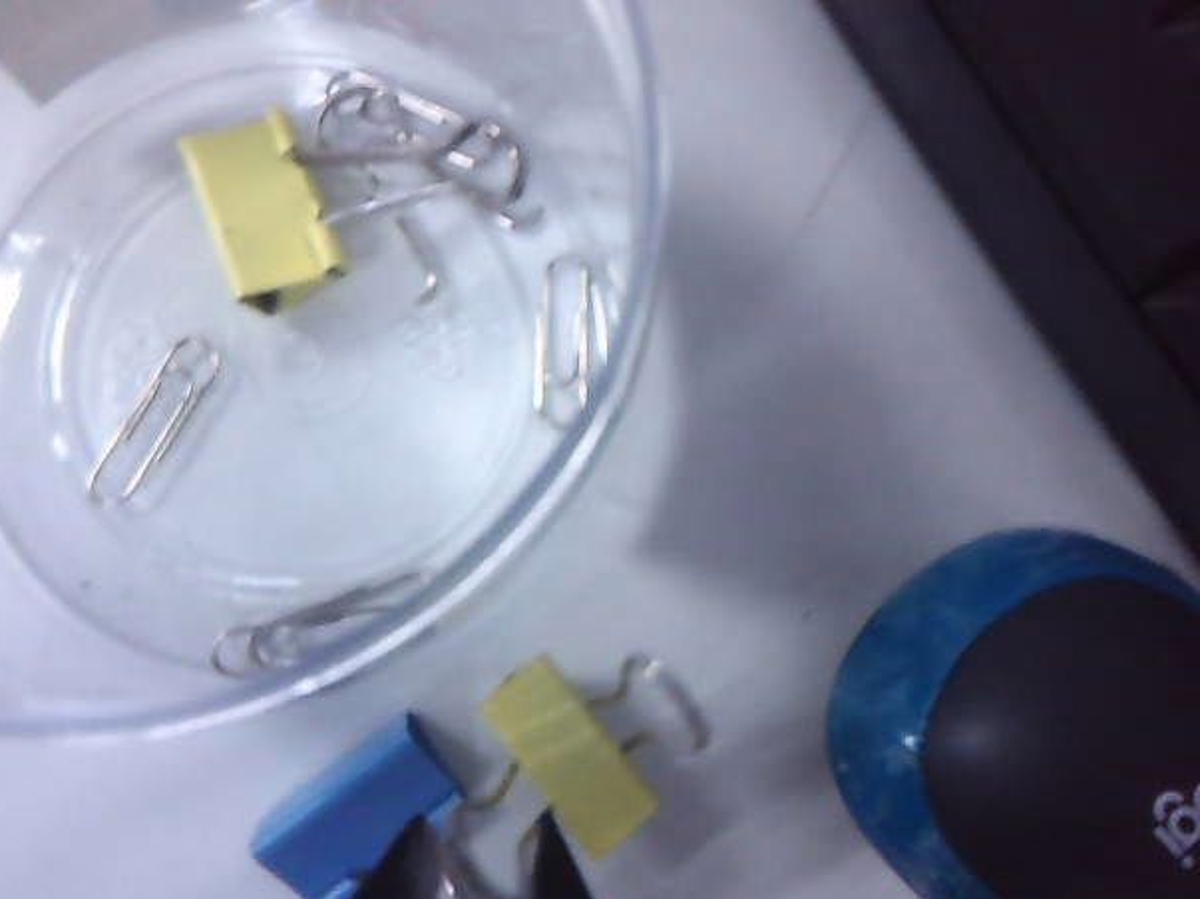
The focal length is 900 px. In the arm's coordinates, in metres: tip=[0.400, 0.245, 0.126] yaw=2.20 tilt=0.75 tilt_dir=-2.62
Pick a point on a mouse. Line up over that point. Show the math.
Mouse: pixel (1031, 738)
Spot straight below the gripper: (490, 778)
Gap right in the image: about 0.062 m
Gap up in the image: about 0.009 m
Image right, in the arm's axes = (cos(yaw), sin(yaw)) = (cos(2.20), sin(2.20)) = (-0.589, 0.808)
Image up, in the arm's axes = (-sin(yaw), cos(yaw)) = (-0.808, -0.589)
Move = gap right * image right + gap up * image up = 0.062 * (-0.589, 0.808) + 0.009 * (-0.808, -0.589) = (-0.044, 0.045) m
New position = tip + move = (0.400, 0.245) + (-0.044, 0.045) = (0.356, 0.290) m
Distance to move = sqrt((-0.044)^2 + 0.045^2) = 0.063 m
Already lined up (within 0.02 m)? 0.063 >= 0.02, so no
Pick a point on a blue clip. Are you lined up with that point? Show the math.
Blue clip: pixel (355, 816)
Spot straight below the gripper: (490, 778)
Gap right in the image: about -0.018 m
Gap up in the image: about -0.004 m
Image right, in the arm's axes = (cos(yaw), sin(yaw)) = (cos(2.20), sin(2.20)) = (-0.589, 0.808)
Image up, in the arm's axes = (-sin(yaw), cos(yaw)) = (-0.808, -0.589)
Move = gap right * image right + gap up * image up = -0.018 * (-0.589, 0.808) + (-0.004) * (-0.808, -0.589) = (0.014, -0.012) m
New position = tip + move = (0.400, 0.245) + (0.014, -0.012) = (0.414, 0.233) m
Distance to move = sqrt(0.014^2 + (-0.012)^2) = 0.018 m
Lined up (within 0.02 m)? 0.018 < 0.02, so yes
